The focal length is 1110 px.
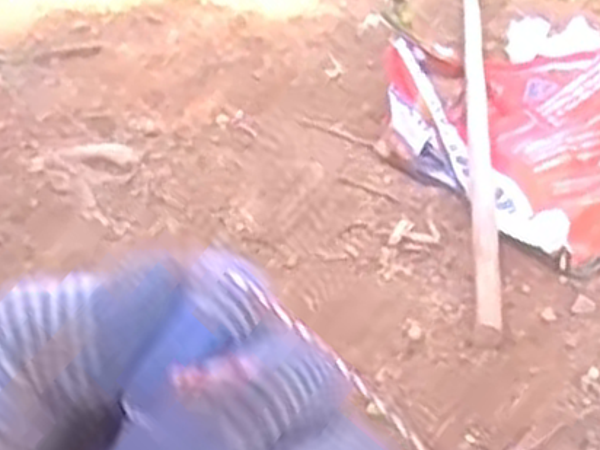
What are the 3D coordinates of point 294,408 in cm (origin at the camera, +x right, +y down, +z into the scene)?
(-0.1, 3.0, 18.1)

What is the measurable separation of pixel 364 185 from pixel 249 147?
7.24 inches

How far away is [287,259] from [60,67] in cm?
60.0

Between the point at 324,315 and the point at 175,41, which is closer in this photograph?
the point at 324,315

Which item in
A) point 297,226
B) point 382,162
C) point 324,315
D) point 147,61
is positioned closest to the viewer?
point 324,315

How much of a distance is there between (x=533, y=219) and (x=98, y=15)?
2.881 feet

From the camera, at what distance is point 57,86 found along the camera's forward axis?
171.9 centimetres

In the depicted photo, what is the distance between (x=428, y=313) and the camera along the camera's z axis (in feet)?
4.398

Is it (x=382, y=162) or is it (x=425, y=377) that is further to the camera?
(x=382, y=162)

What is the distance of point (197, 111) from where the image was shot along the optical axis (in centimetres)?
170.9

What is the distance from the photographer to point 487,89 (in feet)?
6.070

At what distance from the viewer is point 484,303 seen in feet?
4.322

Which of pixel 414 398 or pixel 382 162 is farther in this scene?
pixel 382 162

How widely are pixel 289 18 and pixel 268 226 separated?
28.32 inches

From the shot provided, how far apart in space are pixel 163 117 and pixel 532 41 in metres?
0.743

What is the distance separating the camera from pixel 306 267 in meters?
1.386

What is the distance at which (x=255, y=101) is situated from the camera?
69.11 inches

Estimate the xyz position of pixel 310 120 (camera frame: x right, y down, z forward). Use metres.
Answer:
(0.017, -0.161, 1.716)

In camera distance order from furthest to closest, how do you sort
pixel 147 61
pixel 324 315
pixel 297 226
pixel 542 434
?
pixel 147 61 > pixel 297 226 > pixel 324 315 > pixel 542 434

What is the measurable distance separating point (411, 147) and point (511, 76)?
0.368 metres

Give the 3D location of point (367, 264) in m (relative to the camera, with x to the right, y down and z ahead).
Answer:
(0.086, 0.050, 1.414)

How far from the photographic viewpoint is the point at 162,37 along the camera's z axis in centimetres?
190.1

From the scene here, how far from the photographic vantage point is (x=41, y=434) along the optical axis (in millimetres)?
183
